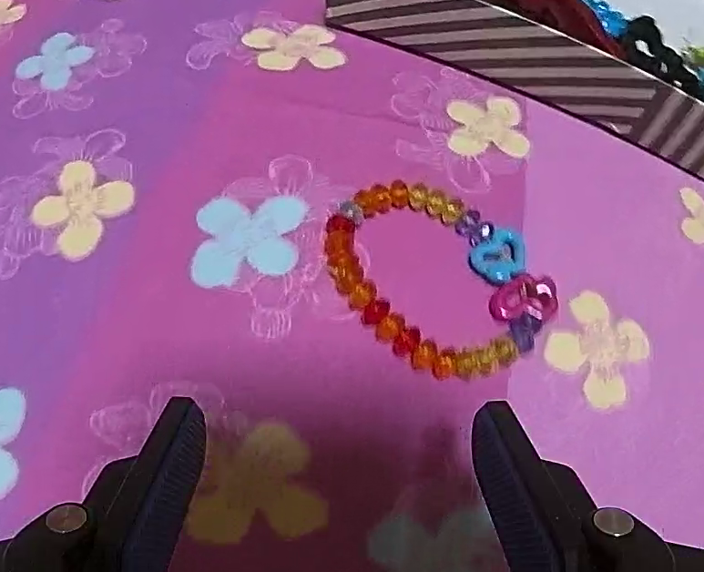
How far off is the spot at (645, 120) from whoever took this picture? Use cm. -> about 20.6 cm
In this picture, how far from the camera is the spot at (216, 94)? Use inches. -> about 8.2 in
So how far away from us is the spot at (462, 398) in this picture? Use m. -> about 0.159 m
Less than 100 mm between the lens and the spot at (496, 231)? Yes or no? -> no
